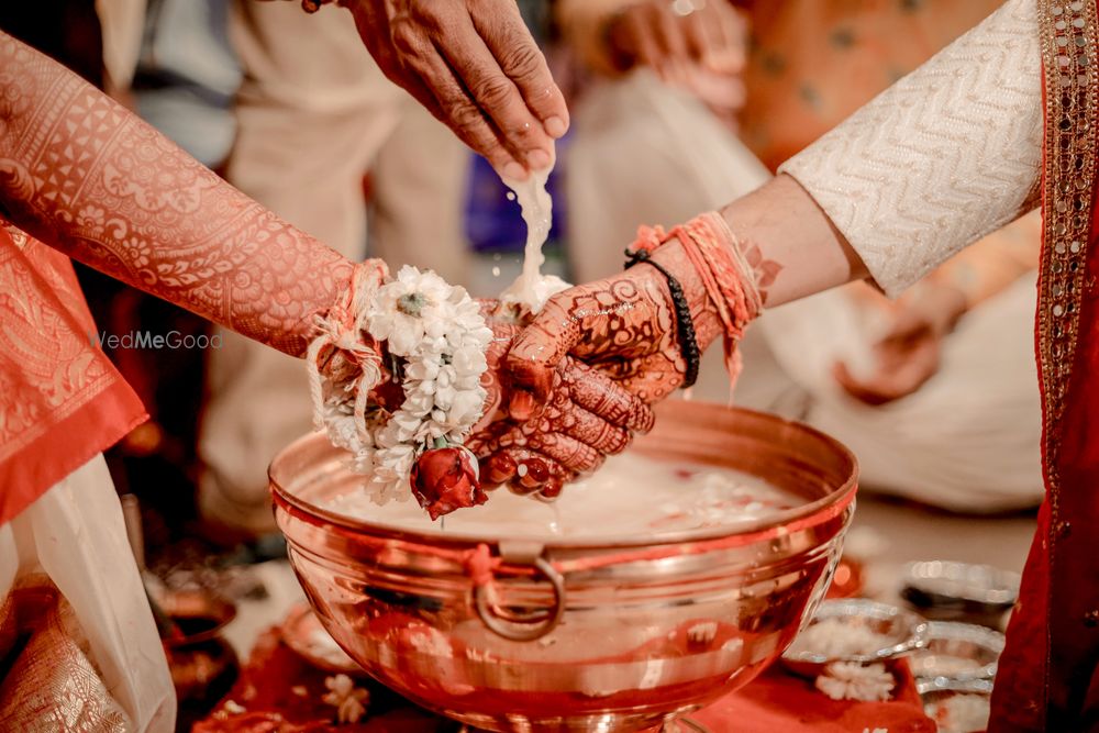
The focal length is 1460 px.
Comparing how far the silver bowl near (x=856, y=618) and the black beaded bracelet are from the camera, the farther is the silver bowl.
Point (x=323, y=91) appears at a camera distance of 1433 mm.
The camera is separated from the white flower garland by 740 mm.
